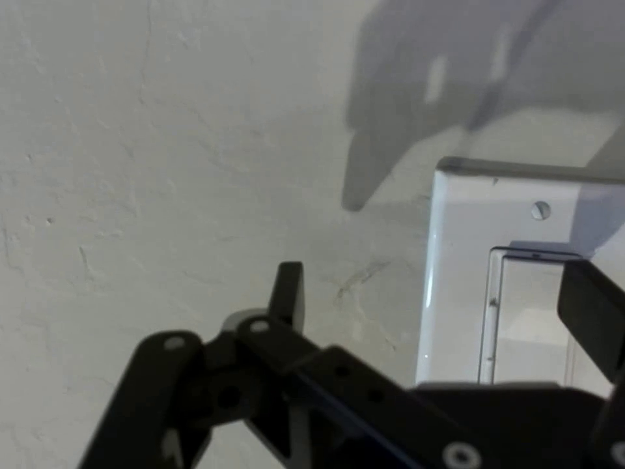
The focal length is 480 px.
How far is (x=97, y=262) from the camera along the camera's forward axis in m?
0.210

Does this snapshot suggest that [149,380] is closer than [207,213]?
Yes

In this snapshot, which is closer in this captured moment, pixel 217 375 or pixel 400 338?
pixel 217 375

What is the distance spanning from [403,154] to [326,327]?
0.076m

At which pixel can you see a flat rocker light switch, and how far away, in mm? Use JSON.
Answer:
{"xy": [529, 319], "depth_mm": 168}

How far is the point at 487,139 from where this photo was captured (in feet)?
0.589

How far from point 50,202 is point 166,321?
7.2cm

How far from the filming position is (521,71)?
17.7 cm

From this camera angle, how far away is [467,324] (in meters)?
0.175

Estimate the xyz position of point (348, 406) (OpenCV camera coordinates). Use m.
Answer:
(0.006, 0.030, 0.082)

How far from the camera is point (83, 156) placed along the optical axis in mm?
210

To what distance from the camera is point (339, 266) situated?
0.191m

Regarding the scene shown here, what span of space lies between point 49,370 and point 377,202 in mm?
159

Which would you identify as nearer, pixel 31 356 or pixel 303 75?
pixel 303 75

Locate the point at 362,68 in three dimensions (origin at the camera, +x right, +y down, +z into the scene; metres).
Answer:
(0.020, -0.066, 0.188)

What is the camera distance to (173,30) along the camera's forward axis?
203mm

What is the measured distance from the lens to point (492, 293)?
17.2 centimetres

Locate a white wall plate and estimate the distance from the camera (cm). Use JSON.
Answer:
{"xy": [458, 273], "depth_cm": 17.6}
